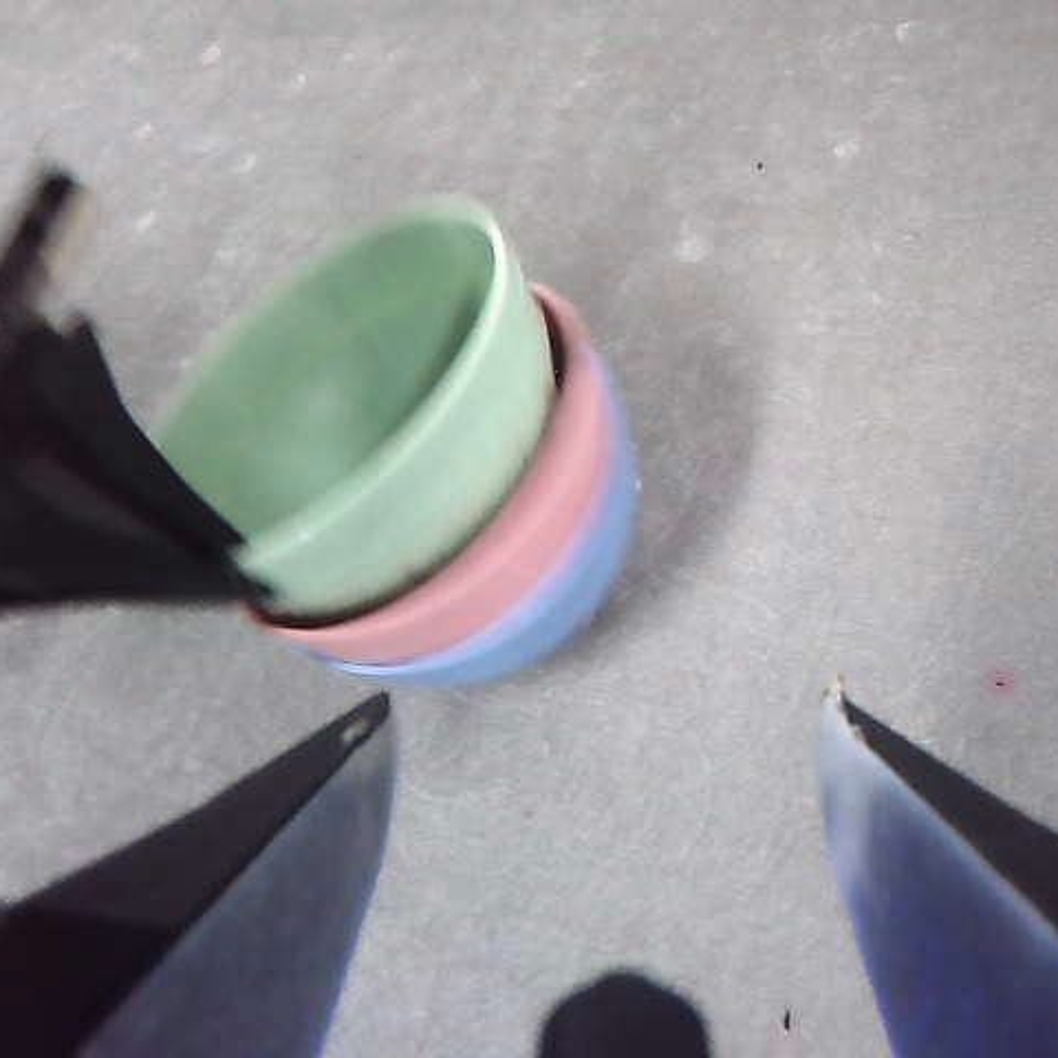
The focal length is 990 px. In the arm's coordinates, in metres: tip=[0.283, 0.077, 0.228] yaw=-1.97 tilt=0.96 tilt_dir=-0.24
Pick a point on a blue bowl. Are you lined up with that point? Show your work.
Blue bowl: pixel (558, 607)
Where the gripper would land if lowered vertically: (747, 978)
Error right in the picture ≈ -0.044 m
Error up in the picture ≈ 0.092 m
Picture right, in the arm's axes = (cos(yaw), sin(yaw)) = (cos(-1.97), sin(-1.97)) = (-0.389, -0.921)
Picture up, in the arm's axes = (-sin(yaw), cos(yaw)) = (0.921, -0.389)
Move = error right × picture right + error up × picture up = -0.044 × (-0.389, -0.921) + 0.092 × (0.921, -0.389) = (0.102, 0.005) m
Target = tip + move = (0.283, 0.077) + (0.102, 0.005) = (0.385, 0.082) m
Length of the move = √(0.102² + 0.005²) = 0.102 m
Lined up (within 0.02 m)? 0.102 ≥ 0.02, so no
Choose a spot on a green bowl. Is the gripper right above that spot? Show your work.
Green bowl: pixel (358, 424)
Where the gripper would land if lowered vertically: (747, 978)
Error right in the picture ≈ -0.125 m
Error up in the picture ≈ 0.180 m
Picture right, in the arm's axes = (cos(yaw), sin(yaw)) = (cos(-1.97), sin(-1.97)) = (-0.389, -0.921)
Picture up, in the arm's axes = (-sin(yaw), cos(yaw)) = (0.921, -0.389)
Move = error right × picture right + error up × picture up = -0.125 × (-0.389, -0.921) + 0.180 × (0.921, -0.389) = (0.214, 0.045) m
Target = tip + move = (0.283, 0.077) + (0.214, 0.045) = (0.497, 0.122) m
Length of the move = √(0.214² + 0.045²) = 0.219 m
Lined up (within 0.02 m)? 0.219 ≥ 0.02, so no
